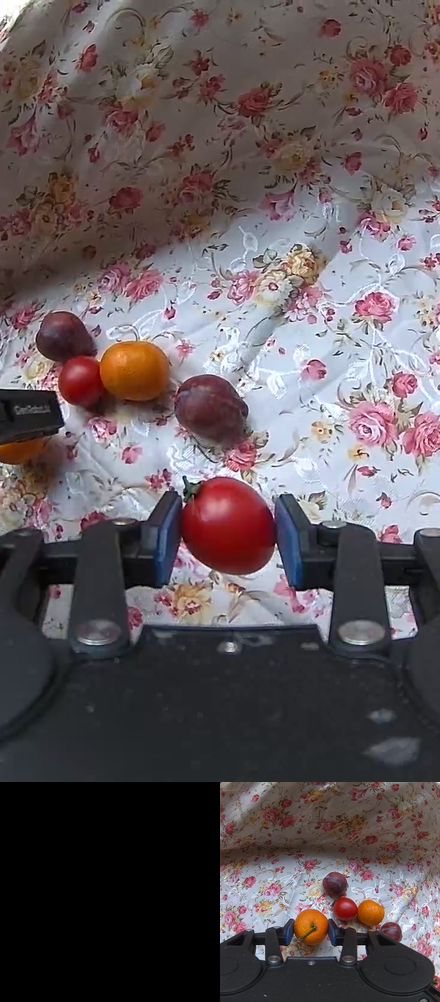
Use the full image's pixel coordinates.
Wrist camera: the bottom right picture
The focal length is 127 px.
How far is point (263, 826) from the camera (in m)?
0.19
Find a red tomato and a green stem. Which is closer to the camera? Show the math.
Red tomato: pixel (345, 909), depth ≈ 17.4 cm
Green stem: pixel (306, 935), depth ≈ 12.4 cm
Depths: 12.4 < 17.4
Answer: green stem
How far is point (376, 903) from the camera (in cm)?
16.8
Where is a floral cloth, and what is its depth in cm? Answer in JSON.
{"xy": [260, 887], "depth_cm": 21.6}
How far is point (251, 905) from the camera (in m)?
0.20
